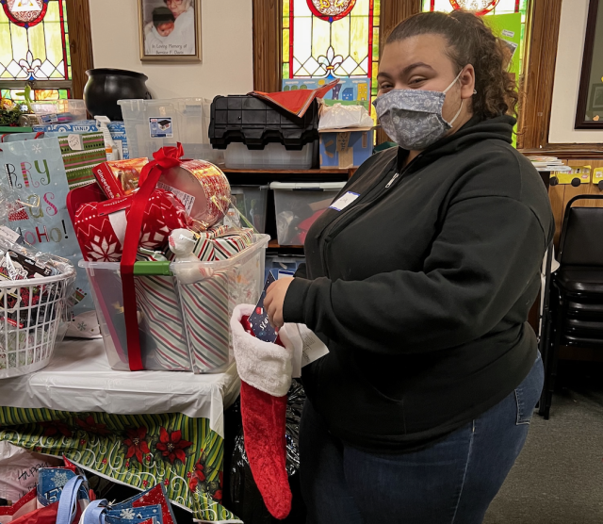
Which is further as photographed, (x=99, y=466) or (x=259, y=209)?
(x=259, y=209)

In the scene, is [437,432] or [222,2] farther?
[222,2]

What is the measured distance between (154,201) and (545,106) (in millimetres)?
2470

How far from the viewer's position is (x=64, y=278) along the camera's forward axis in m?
1.08

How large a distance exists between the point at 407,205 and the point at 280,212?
166 centimetres

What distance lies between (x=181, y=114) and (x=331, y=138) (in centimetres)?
82

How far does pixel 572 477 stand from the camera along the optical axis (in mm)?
1964

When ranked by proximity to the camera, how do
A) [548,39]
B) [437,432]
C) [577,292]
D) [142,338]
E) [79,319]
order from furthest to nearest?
[548,39] > [577,292] > [79,319] > [142,338] > [437,432]

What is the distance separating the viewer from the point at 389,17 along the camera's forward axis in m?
2.79

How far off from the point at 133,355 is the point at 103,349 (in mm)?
207

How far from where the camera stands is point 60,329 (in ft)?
4.09

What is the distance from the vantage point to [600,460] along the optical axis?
2.06 m

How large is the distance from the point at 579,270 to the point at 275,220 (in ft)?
4.96

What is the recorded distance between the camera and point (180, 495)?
1092mm

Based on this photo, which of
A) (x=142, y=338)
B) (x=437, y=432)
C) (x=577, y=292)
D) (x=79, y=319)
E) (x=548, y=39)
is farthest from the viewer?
(x=548, y=39)

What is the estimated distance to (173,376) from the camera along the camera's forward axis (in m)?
1.10

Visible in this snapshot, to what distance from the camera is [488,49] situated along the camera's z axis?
33.4 inches

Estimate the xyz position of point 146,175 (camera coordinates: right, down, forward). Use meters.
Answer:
(-0.34, -0.19, 1.11)

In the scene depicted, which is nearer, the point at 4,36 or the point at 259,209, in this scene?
the point at 259,209

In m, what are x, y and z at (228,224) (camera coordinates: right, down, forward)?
(-0.19, -0.10, 1.33)

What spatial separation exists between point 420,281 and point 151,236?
0.61 metres

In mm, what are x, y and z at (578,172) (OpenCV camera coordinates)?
(1458, -469, 2660)

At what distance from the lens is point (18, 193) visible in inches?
49.6
